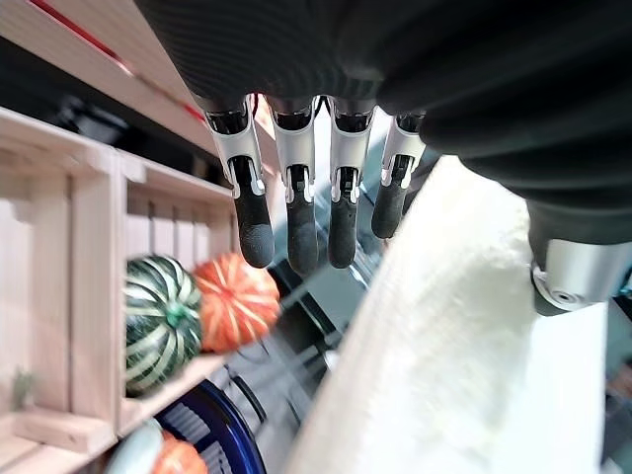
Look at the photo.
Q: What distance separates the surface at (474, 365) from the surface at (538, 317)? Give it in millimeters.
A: 50 millimeters
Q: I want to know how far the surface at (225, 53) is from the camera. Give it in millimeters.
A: 67 millimeters
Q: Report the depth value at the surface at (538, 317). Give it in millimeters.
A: 188 millimeters
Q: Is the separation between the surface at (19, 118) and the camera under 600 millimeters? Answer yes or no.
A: yes
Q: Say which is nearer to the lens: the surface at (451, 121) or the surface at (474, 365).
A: the surface at (451, 121)
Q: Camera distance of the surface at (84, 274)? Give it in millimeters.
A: 413 millimeters
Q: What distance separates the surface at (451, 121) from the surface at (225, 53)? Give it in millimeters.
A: 51 millimeters
